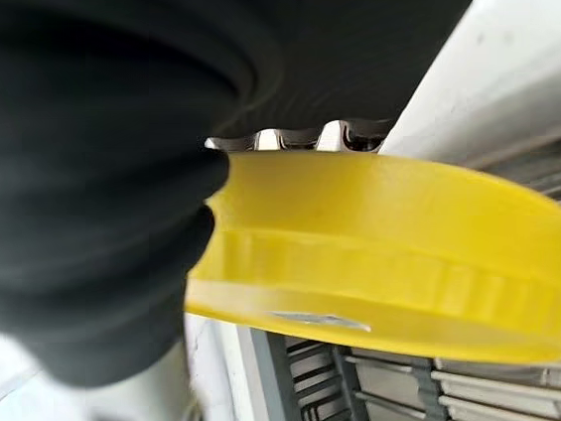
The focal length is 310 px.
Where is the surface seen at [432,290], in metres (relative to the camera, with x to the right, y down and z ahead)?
(0.049, 0.026, 0.105)

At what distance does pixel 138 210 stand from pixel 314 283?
0.207 feet

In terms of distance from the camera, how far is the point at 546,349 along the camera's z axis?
0.117 m

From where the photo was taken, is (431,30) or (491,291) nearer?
(431,30)

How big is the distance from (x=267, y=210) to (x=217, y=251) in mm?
24

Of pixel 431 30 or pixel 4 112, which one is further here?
pixel 431 30

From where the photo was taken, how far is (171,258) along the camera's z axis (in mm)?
70

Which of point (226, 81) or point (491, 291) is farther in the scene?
point (491, 291)

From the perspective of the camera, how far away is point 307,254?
10.3cm

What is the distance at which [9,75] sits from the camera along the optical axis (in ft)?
0.130

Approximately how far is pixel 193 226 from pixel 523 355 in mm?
137

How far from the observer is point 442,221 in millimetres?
106

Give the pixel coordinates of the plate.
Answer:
(395, 254)

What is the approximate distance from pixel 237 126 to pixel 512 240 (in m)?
0.097

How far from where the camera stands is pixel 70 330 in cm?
6.3

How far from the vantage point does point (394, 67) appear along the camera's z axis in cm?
7.9

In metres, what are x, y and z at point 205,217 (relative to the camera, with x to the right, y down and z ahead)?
(-0.019, 0.002, 0.077)

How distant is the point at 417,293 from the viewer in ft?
0.344
